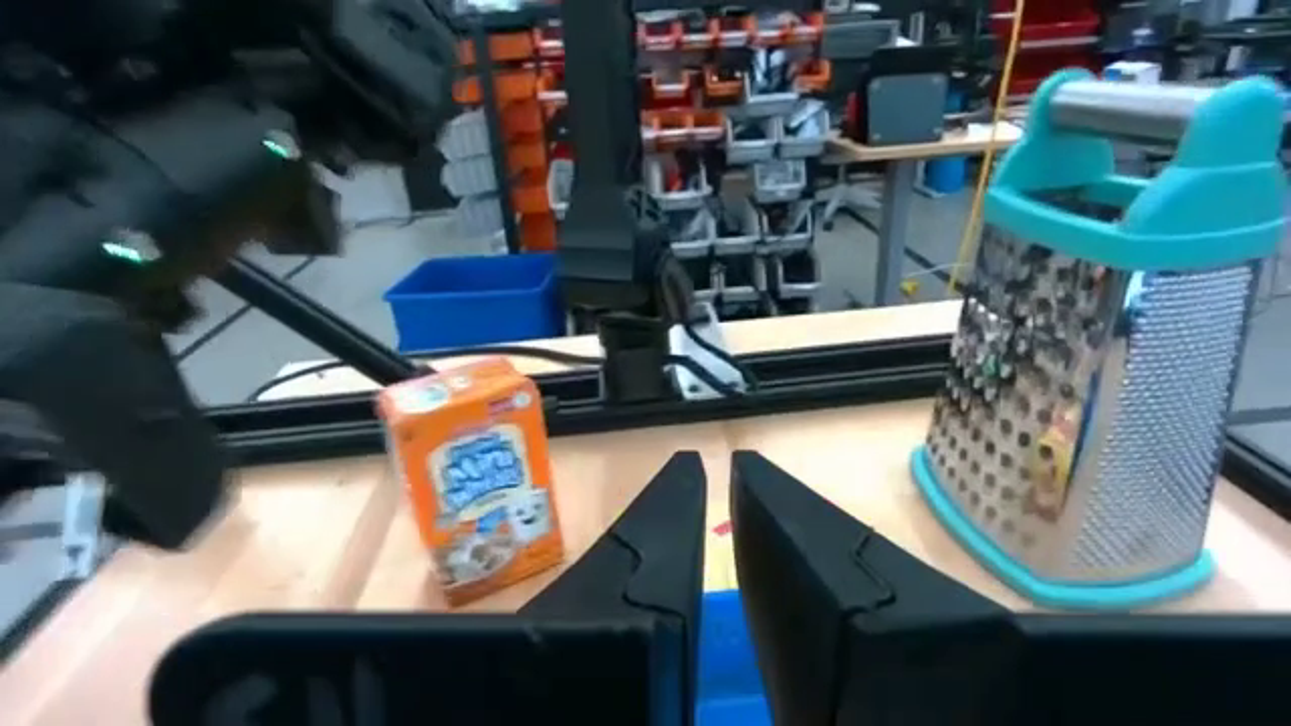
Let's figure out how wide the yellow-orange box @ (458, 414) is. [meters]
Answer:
About 0.073 meters.
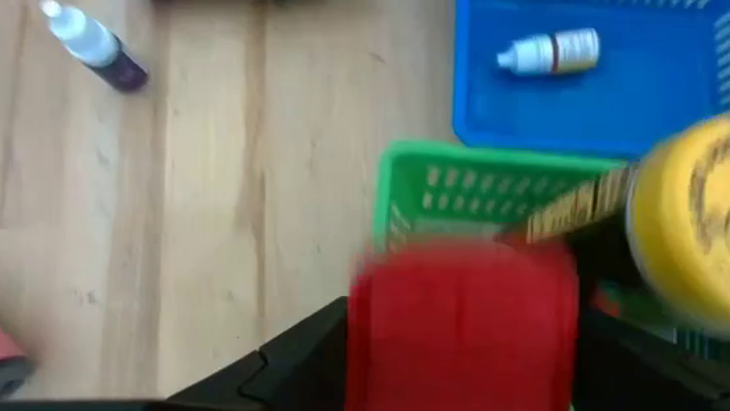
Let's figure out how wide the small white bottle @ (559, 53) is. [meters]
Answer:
About 0.019 meters.
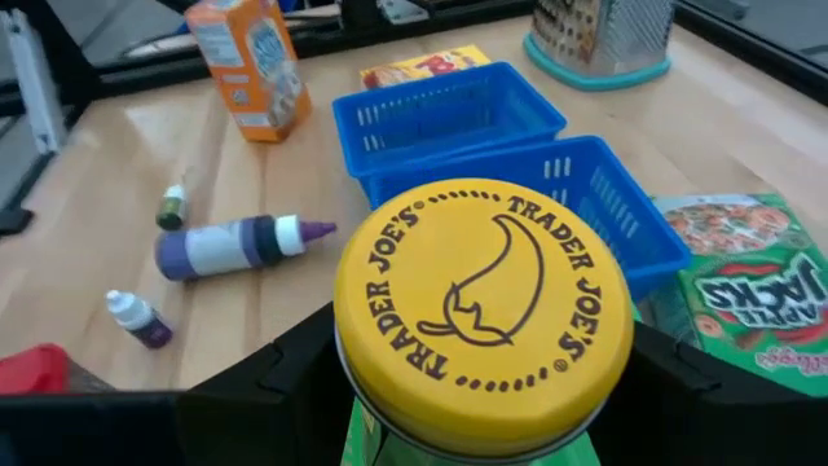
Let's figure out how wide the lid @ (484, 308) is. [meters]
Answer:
About 0.045 meters.
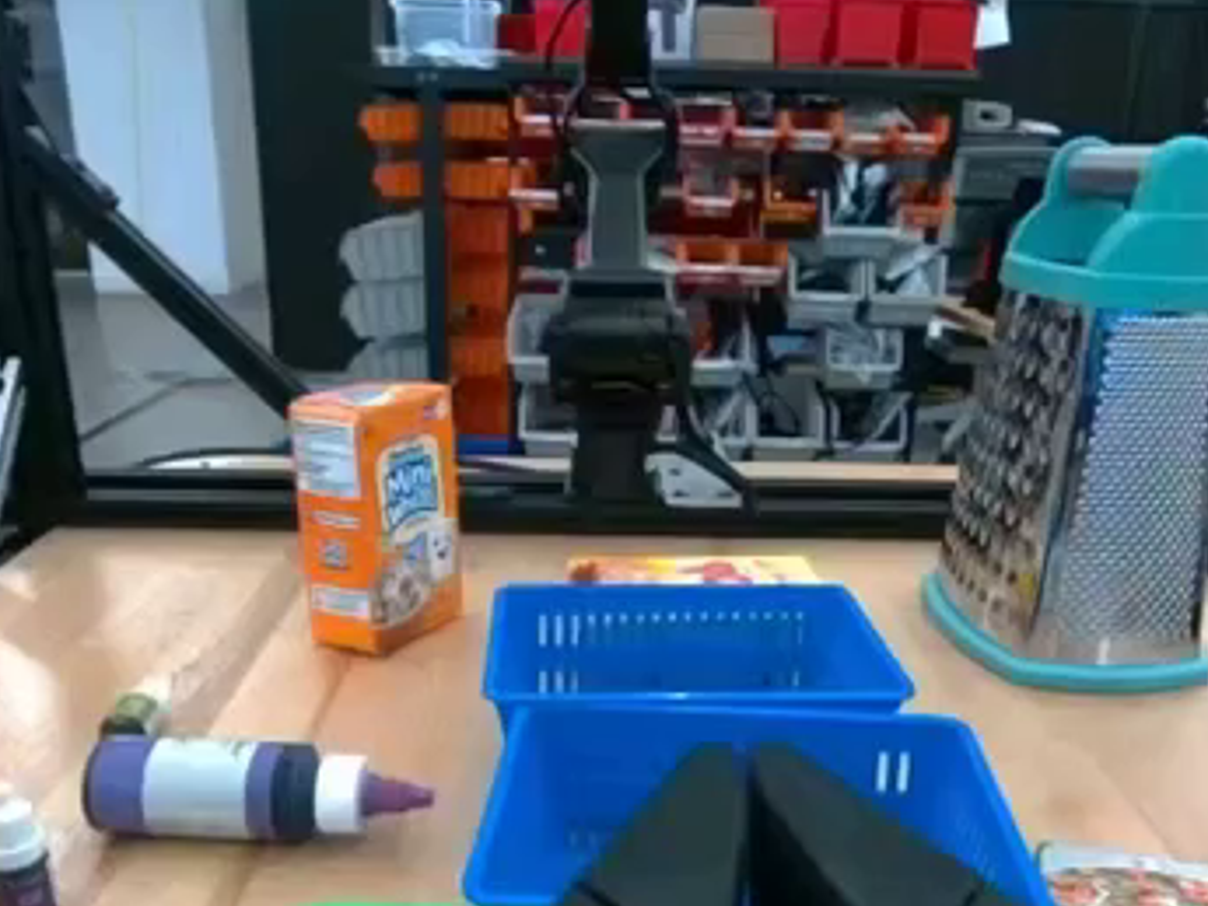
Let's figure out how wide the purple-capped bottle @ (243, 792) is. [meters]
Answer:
About 0.033 meters.
